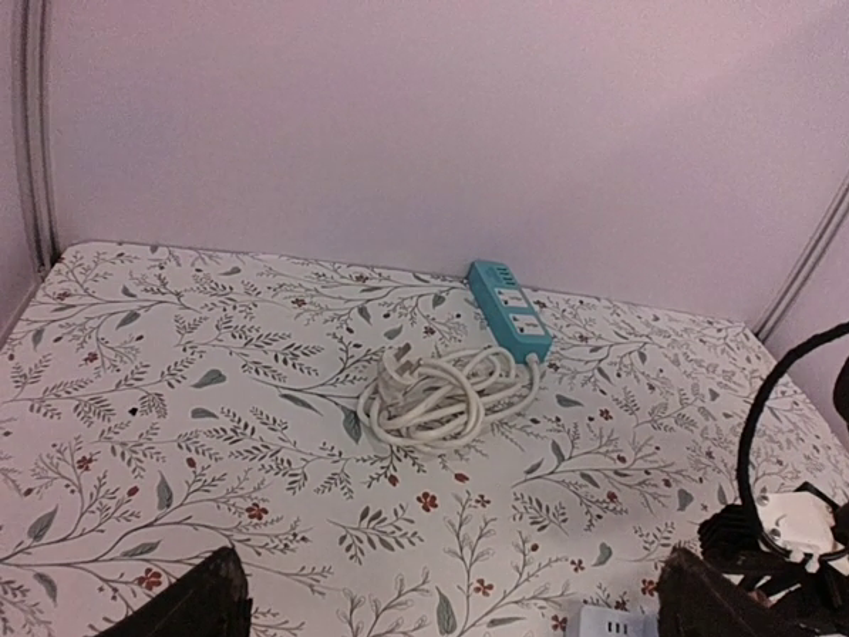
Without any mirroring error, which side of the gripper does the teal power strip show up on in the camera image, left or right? right
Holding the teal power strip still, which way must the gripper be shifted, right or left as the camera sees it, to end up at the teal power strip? right
